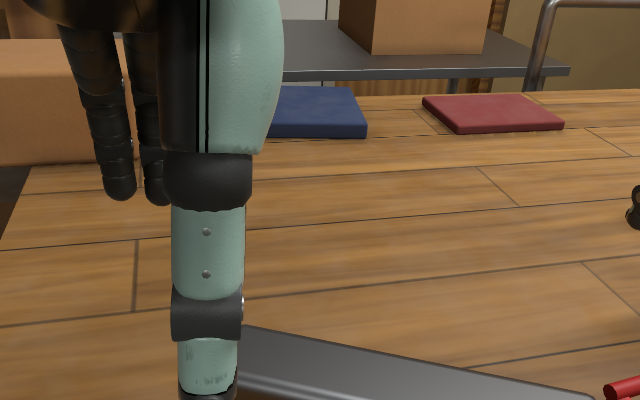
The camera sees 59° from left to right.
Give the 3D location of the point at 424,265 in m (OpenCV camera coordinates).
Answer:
(0.119, 0.074, 0.638)

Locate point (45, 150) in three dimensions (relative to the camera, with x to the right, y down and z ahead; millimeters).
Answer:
(-384, -69, 786)

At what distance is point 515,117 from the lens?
1033 mm

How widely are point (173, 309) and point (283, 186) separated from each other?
2.148 feet

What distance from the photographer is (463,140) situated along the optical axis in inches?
38.34

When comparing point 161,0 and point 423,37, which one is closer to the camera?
point 161,0

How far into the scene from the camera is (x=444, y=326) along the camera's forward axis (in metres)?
0.55

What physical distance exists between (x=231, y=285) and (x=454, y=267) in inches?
21.04

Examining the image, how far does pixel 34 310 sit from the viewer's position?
537 millimetres

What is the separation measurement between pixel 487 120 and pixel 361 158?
0.28 metres

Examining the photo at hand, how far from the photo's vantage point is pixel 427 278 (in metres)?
0.62

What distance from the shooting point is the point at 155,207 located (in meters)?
0.72

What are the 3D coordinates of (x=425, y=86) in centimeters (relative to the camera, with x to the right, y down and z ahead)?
(57.0, -61.3, 303.2)

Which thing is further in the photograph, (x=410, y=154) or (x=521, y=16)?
(x=521, y=16)

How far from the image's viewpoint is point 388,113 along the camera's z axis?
1.07m

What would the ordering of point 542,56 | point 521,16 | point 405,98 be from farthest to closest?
point 521,16 → point 542,56 → point 405,98

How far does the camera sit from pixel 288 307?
1.841 feet

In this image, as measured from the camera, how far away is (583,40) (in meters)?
2.90

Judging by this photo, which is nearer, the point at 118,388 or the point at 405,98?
the point at 118,388

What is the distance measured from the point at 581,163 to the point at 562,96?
37.1 centimetres

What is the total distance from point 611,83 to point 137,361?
3224mm

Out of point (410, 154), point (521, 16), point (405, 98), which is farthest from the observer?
point (521, 16)

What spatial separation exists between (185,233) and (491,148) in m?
0.88
